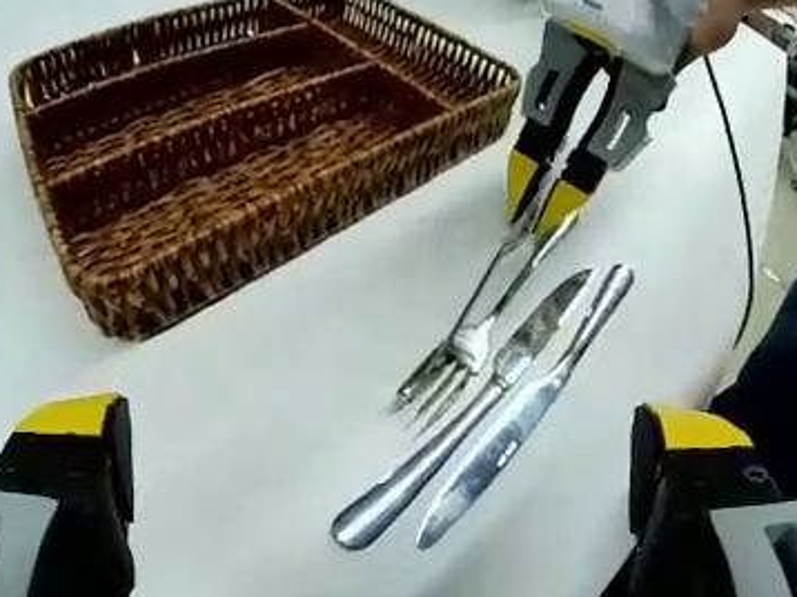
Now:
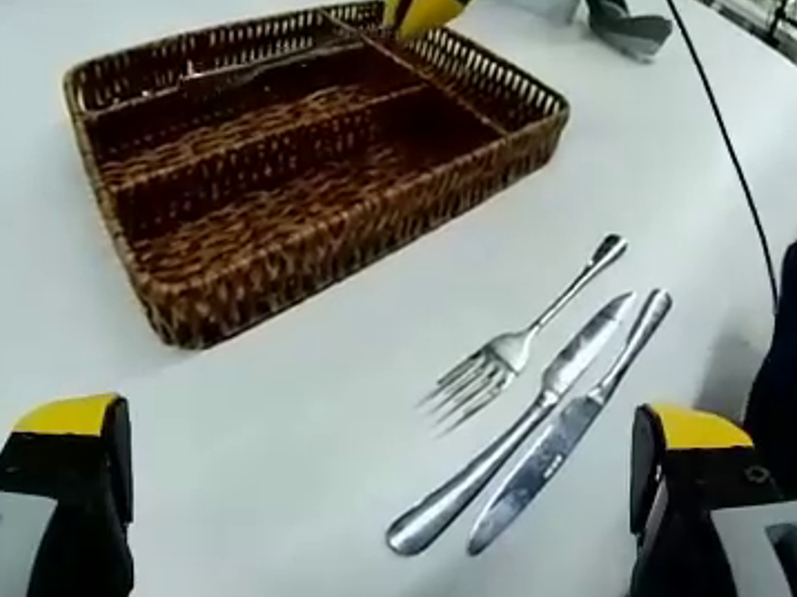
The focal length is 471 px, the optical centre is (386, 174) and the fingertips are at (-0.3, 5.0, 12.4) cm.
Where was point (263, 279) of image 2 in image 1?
[195, 267]
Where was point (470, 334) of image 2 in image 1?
[424, 319]
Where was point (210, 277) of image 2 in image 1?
[138, 267]
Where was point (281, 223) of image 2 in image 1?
[221, 209]
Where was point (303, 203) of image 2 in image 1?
[243, 188]
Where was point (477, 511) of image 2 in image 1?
[427, 502]
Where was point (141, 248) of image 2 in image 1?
[80, 241]
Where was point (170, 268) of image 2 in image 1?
[109, 260]
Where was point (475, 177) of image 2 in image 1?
[419, 154]
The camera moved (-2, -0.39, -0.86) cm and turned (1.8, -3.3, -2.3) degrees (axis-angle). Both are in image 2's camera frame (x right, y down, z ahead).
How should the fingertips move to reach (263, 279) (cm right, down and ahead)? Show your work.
Match in image 1: (195, 267)
Lens distortion: too large to triangulate
Estimated depth ~ 21.8 cm
Right of the camera ~ -5.9 cm
Down from the camera ~ 5.1 cm
Offset = (right, down, depth) - fingertips = (-5.9, 5.1, 21.8) - (-0.3, 5.0, 12.4) = (-5.6, 0.1, 9.4) cm
Would closing now pinch that exact spot? no
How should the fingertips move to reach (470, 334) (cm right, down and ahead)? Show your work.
Match in image 1: (424, 319)
Lens distortion: too large to triangulate
Estimated depth ~ 25.0 cm
Right of the camera ~ 4.7 cm
Down from the camera ~ 9.0 cm
Offset = (right, down, depth) - fingertips = (4.7, 9.0, 25.0) - (-0.3, 5.0, 12.4) = (5.0, 4.0, 12.6) cm
Would closing now pinch that exact spot? no
